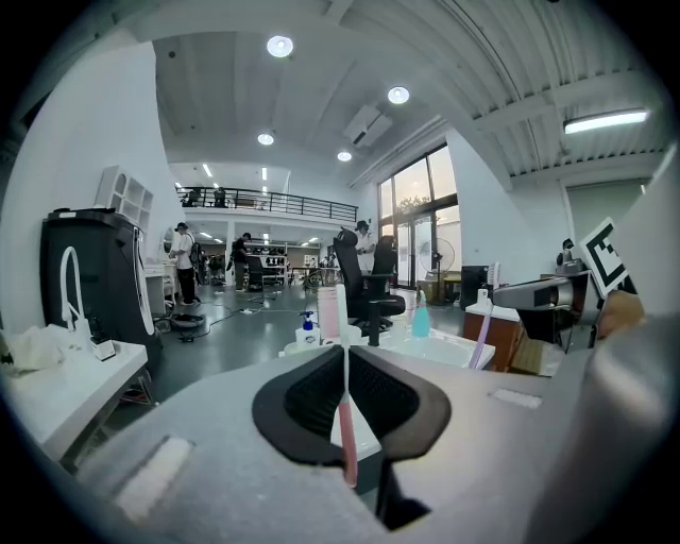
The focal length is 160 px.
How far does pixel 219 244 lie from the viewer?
5423mm

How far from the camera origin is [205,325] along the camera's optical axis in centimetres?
158.2

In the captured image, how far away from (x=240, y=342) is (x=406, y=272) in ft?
15.896

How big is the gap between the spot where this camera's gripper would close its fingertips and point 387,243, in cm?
171.8

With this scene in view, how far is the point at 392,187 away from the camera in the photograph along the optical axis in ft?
18.268

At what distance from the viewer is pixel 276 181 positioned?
6252mm

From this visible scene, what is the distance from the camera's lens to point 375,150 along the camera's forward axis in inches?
210.22

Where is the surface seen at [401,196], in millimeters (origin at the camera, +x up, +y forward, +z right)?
(2553, 5235, 2100)

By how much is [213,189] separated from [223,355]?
637.4 cm

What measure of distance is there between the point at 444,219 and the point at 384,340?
451.6 cm

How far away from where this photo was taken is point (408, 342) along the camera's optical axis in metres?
0.616

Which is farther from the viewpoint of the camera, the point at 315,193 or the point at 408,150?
the point at 315,193

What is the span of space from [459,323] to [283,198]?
6.621 m

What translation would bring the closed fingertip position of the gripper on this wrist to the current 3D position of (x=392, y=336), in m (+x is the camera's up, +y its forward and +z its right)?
(-0.234, 0.516, 0.204)

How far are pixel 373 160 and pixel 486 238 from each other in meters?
4.803

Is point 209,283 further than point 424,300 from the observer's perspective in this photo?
Yes

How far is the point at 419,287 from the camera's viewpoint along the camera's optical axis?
12.103 feet

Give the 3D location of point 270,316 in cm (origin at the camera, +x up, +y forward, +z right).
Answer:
(-73.1, 225.3, -107.9)

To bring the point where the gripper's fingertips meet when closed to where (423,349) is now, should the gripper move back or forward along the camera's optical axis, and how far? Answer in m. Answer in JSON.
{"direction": "forward", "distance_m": 0.458}

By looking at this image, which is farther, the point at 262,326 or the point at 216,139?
the point at 216,139

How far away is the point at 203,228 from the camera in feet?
15.826

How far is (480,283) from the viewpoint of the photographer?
2.330 meters

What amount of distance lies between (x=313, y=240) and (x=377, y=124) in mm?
5121

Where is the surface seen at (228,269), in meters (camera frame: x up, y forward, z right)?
(-0.049, 4.407, -3.519)

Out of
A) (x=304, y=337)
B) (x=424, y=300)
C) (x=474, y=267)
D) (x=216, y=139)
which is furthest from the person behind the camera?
(x=216, y=139)

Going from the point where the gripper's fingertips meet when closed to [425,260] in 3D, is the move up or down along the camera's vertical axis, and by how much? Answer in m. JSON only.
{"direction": "up", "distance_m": 0.255}

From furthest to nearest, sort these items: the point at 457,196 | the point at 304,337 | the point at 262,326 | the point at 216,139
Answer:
the point at 216,139, the point at 457,196, the point at 262,326, the point at 304,337
